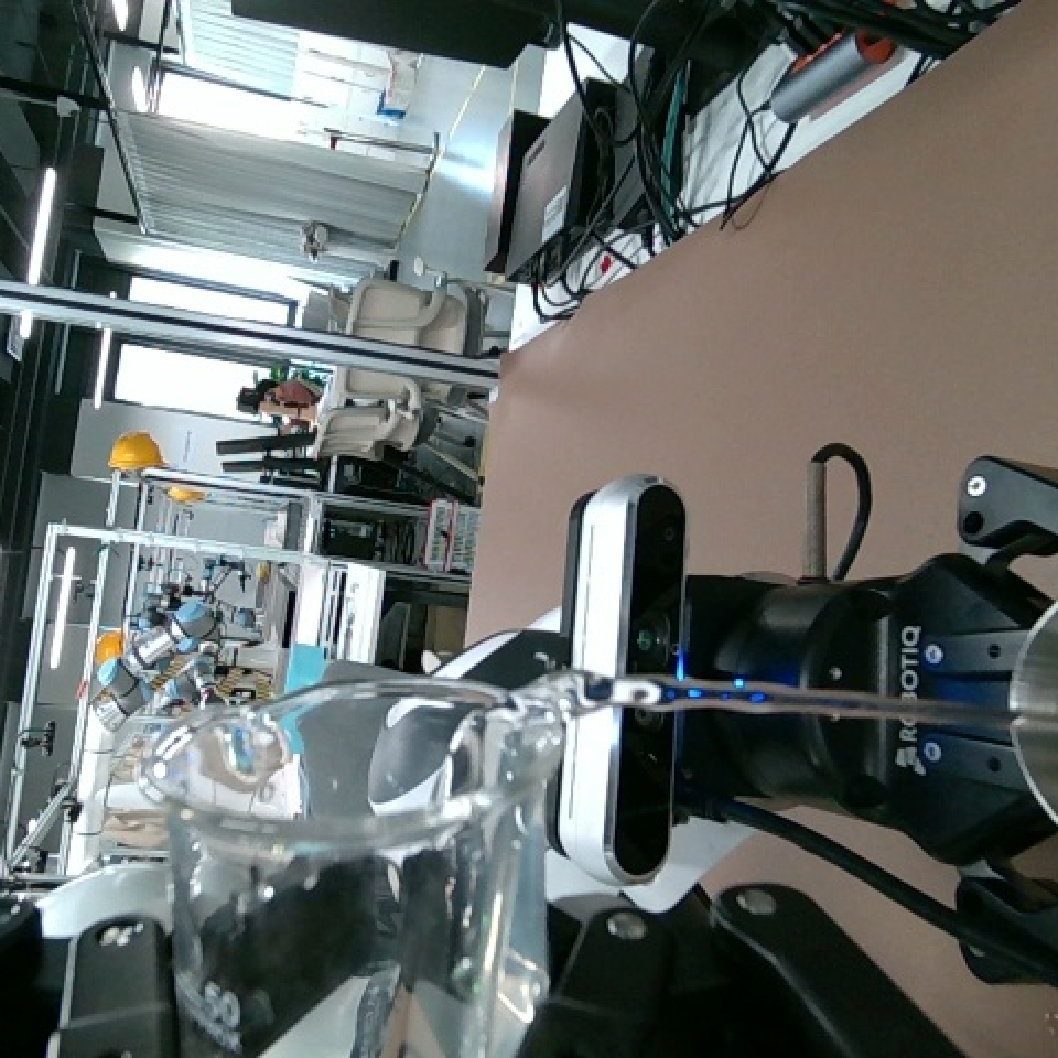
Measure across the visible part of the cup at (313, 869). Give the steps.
True span ~ 4.5 cm
Edges: (173, 869), (541, 869)
Apparent span = 541 - 173 = 368 px
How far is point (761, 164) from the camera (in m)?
0.69
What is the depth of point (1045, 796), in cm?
14.3
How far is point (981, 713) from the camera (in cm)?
20.6
